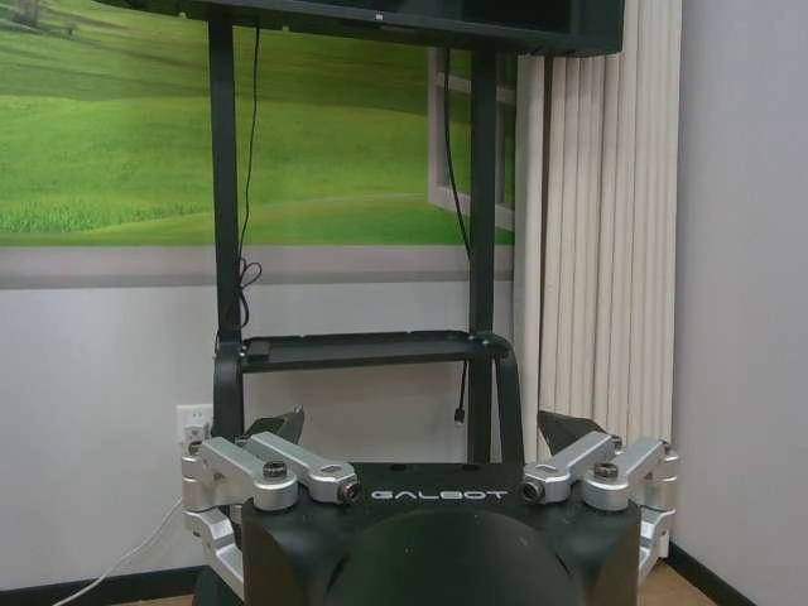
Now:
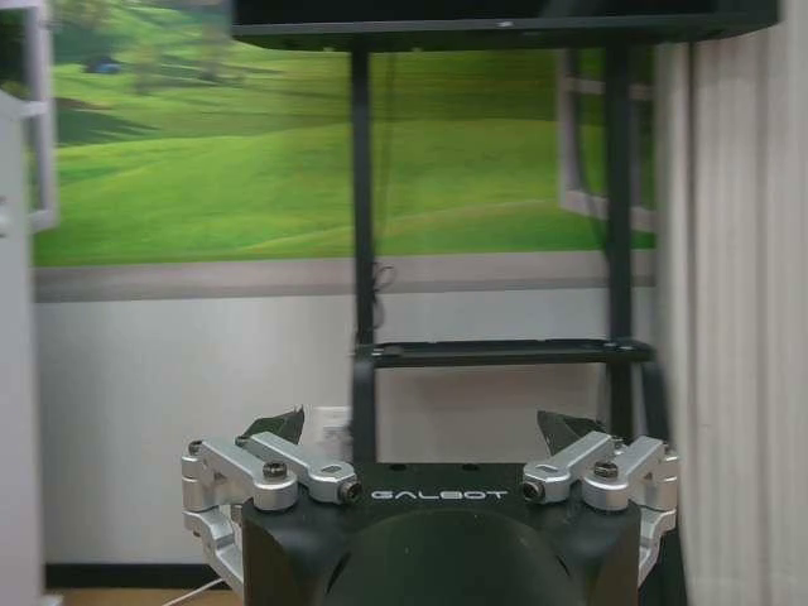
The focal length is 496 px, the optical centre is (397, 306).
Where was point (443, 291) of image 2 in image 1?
[313, 283]
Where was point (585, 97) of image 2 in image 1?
[453, 95]
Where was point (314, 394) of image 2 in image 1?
[173, 393]
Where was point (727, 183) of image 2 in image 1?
[574, 191]
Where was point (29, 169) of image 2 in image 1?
out of view
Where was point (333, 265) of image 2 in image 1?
[195, 254]
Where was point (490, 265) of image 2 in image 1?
[360, 258]
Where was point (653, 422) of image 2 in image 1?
[507, 411]
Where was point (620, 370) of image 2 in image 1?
[481, 366]
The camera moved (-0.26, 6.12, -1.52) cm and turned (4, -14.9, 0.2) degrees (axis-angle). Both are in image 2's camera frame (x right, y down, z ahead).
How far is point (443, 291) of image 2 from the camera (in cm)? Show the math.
In image 1: (313, 283)
Lens distortion: small
Without the rotation = (313, 283) rotated by (-4, 14.9, -0.2) degrees = (443, 318)
Parallax in y = 318 - 291 = 27 px
Pixels from centre = 318 - 306 = 12 px
Depth = (focal length * move down - pixels from centre * move ahead) / parallax = (496 * 6.12 - 12 * (-1.52)) / 27 = (3035.52 - (-18.24)) / 27 = 3053.76 / 27 = 113.1 cm
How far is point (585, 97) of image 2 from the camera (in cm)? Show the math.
In image 1: (453, 95)
Lens distortion: small
Without the rotation = (453, 95) rotated by (-4, 14.9, -0.2) degrees = (587, 122)
Parallax in y = 122 - 97 = 25 px
Pixels from centre = 122 - 306 = -184 px
Depth = (focal length * move down - pixels from centre * move ahead) / parallax = (496 * 6.12 - (-184) * (-1.52)) / 25 = (3035.52 - 279.68) / 25 = 2755.84 / 25 = 110.2 cm
